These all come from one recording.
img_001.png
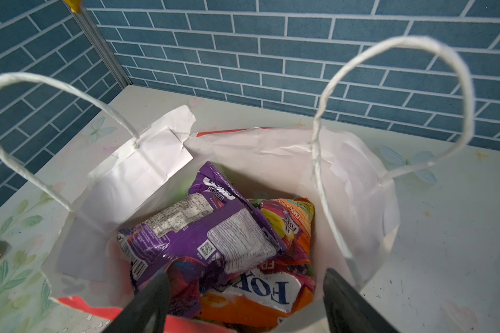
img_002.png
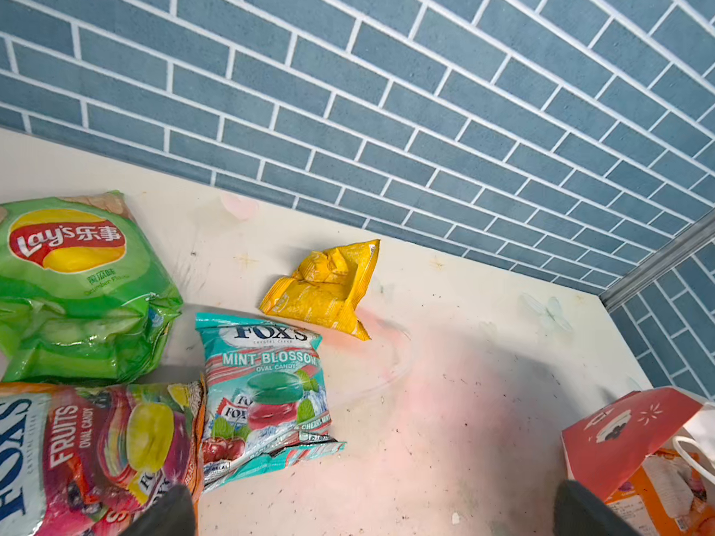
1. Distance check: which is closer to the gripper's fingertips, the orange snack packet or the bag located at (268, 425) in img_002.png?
The orange snack packet
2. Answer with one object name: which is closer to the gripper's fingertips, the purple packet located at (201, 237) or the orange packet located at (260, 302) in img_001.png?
The purple packet
